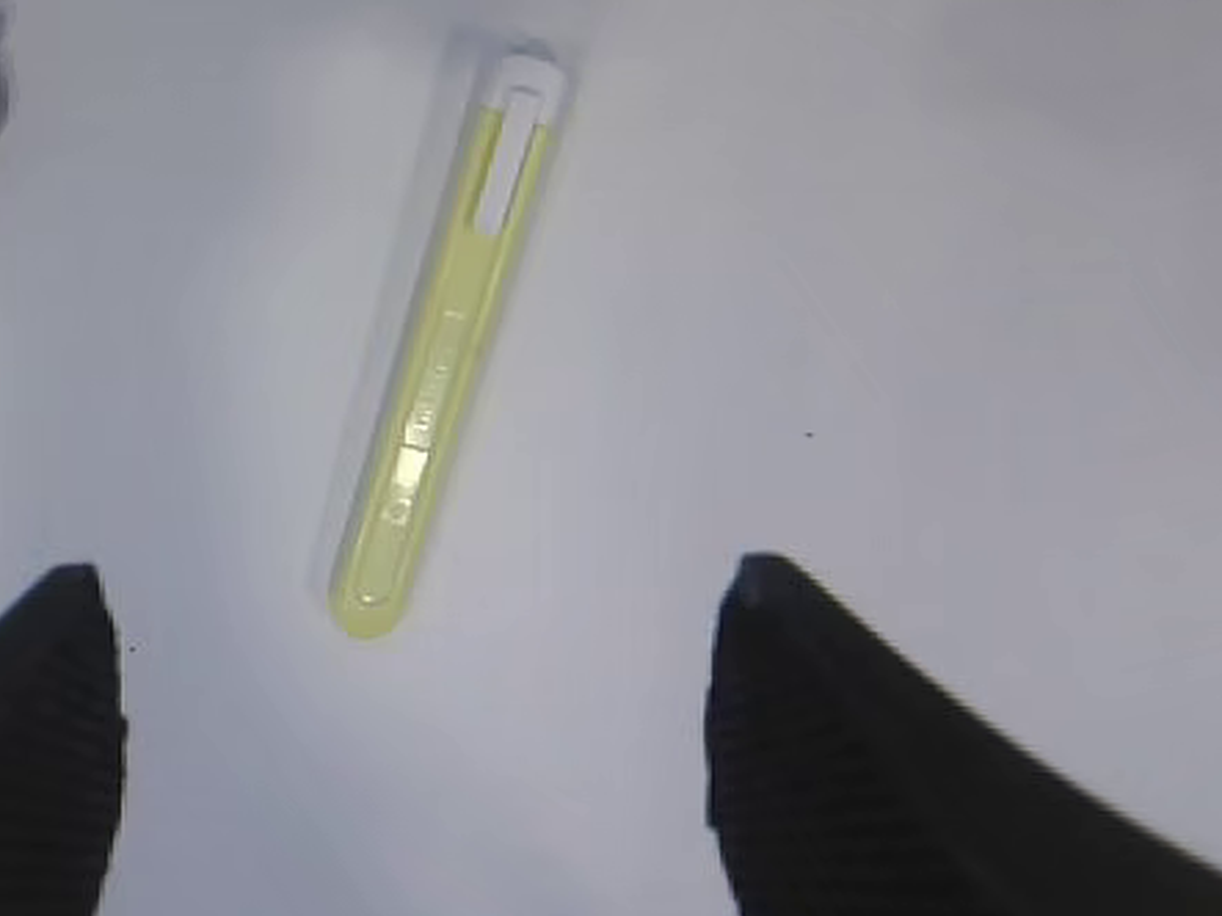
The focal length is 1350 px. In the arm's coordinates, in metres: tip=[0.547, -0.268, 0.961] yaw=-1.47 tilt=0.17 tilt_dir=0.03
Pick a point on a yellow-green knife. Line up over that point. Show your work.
Yellow-green knife: pixel (448, 340)
Going straight down, the gripper lands at: (380, 235)
Gap right in the image: about 0.013 m
Gap up in the image: about -0.020 m
Image right, in the arm's axes = (cos(yaw), sin(yaw)) = (cos(-1.47), sin(-1.47)) = (0.101, -0.995)
Image up, in the arm's axes = (-sin(yaw), cos(yaw)) = (0.995, 0.101)
Move = gap right * image right + gap up * image up = 0.013 * (0.101, -0.995) + (-0.020) * (0.995, 0.101) = (-0.019, -0.015) m
Goal = tip + move = (0.547, -0.268) + (-0.019, -0.015) = (0.528, -0.283) m
Distance to move = sqrt((-0.019)^2 + (-0.015)^2) = 0.024 m
Lined up already (within 0.02 m)? 0.024 >= 0.02, so no
